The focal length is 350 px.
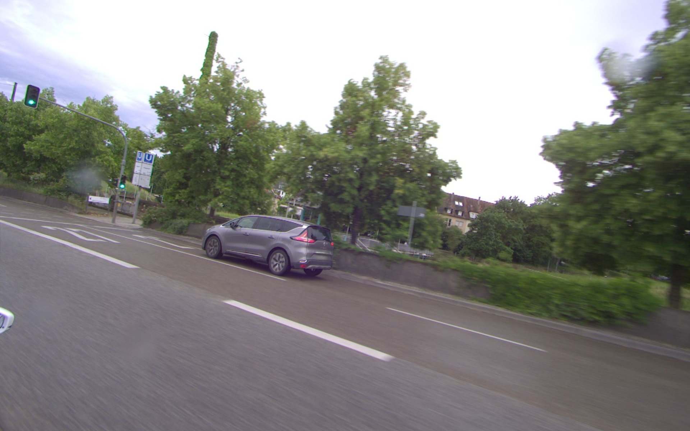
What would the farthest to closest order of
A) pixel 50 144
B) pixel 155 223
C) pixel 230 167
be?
pixel 50 144
pixel 155 223
pixel 230 167

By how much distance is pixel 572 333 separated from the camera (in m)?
8.61

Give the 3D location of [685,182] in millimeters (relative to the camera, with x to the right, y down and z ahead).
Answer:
(7829, -937, 8195)

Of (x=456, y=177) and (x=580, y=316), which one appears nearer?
(x=580, y=316)

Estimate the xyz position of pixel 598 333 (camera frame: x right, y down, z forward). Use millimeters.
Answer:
(6028, 2490, 8477)

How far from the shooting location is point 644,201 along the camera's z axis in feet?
28.3

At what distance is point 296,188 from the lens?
14131 mm

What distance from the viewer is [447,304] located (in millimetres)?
10175

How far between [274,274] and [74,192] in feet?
90.1

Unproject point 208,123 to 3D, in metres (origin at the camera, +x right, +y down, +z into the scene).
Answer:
(-7.33, -5.20, 18.84)

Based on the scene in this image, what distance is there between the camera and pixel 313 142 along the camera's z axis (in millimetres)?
13723

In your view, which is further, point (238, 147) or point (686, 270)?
point (238, 147)

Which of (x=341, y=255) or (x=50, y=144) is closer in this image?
(x=341, y=255)

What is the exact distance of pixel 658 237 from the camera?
8951mm

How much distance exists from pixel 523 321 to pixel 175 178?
59.6 feet

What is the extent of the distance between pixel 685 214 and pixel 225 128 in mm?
17407

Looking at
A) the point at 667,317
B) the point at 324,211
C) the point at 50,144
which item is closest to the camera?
the point at 667,317

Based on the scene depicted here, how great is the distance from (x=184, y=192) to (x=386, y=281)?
13811 mm

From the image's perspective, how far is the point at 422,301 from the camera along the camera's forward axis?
9.91 m

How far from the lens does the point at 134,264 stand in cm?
799

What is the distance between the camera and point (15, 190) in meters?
32.2

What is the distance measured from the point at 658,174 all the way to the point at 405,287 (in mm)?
6848

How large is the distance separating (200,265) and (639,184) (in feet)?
42.9
